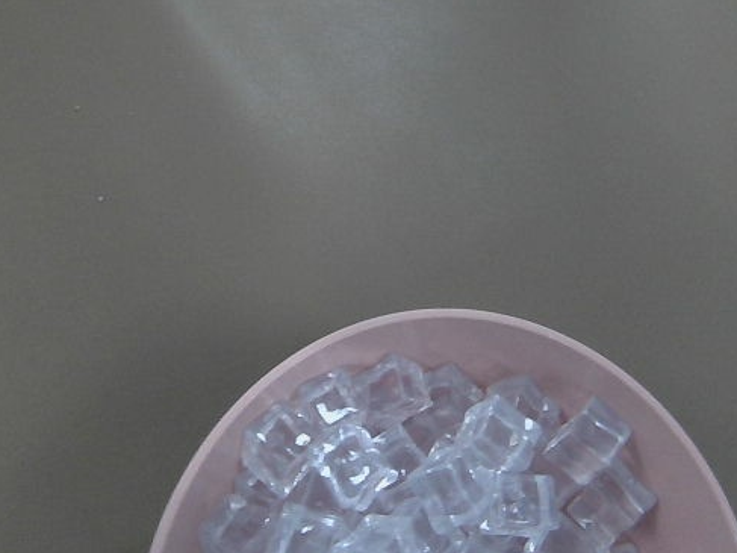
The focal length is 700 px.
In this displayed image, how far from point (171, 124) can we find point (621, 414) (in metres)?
0.274

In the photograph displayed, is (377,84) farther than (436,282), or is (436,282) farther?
(377,84)

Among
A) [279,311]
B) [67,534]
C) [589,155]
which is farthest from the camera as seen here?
[589,155]

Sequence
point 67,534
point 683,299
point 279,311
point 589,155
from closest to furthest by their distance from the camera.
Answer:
1. point 67,534
2. point 279,311
3. point 683,299
4. point 589,155

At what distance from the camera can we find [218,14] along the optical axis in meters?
0.418

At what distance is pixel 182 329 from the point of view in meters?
0.350

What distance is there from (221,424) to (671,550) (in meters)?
0.179

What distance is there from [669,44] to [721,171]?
93 millimetres

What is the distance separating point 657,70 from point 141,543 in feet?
1.300

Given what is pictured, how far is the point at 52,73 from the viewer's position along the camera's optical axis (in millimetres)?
392

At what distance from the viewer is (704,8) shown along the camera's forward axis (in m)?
0.462

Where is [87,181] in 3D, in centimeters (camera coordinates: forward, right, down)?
(37.2, -14.8, -5.0)

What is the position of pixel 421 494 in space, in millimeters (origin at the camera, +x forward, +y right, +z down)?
(267, 20, 82)

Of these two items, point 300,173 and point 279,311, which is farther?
point 300,173

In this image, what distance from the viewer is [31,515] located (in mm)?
314

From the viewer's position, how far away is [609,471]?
0.909 ft

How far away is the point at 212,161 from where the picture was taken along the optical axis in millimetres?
385

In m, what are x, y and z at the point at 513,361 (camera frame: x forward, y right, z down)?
(0.283, 0.059, 0.034)

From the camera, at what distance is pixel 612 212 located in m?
0.400

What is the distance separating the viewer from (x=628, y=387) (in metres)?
0.271

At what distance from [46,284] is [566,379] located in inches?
9.91

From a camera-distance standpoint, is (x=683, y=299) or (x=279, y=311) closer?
(x=279, y=311)

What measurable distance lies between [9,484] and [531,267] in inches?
10.84
